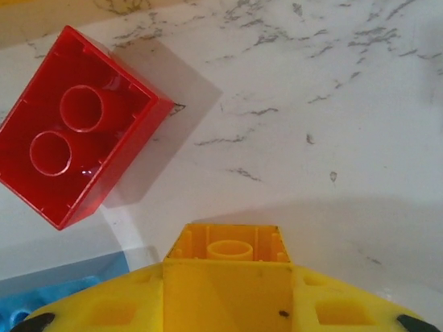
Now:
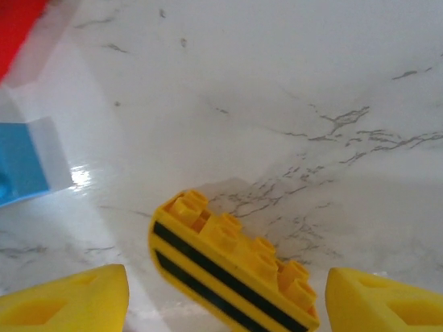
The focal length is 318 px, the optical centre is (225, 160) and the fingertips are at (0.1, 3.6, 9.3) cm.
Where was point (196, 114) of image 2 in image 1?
[341, 261]
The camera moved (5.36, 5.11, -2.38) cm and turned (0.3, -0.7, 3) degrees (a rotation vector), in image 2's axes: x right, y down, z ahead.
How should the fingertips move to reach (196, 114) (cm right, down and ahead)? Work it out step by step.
Match in image 1: (341, 261)
Lens distortion: small
Without the rotation = (341, 261) rotated by (-0.3, 0.7, -3) degrees = (351, 257)
Shift in x = 351 - 196 = 155 px
Pixels from centre = 351 - 225 = 126 px
Depth = (focal length * move right - pixels from centre * move ahead) / shift = (318 * 5.36 - 126 * (-2.38)) / 155 = (1704.48 - (-299.88)) / 155 = 2004.36 / 155 = 12.9 cm
Right of the camera = (x - centre x) * depth / focal length = (196 - 225) * 12.9 / 318 = -1.2 cm
Down from the camera = (y - centre y) * depth / focal length = (114 - 160) * 12.9 / 318 = -1.9 cm
From the fingertips = (right, down, depth) - fingertips = (-1.2, -1.9, 12.9) - (0.1, 3.6, 9.3) = (-1.3, -5.5, 3.6) cm
Between the fingers? no
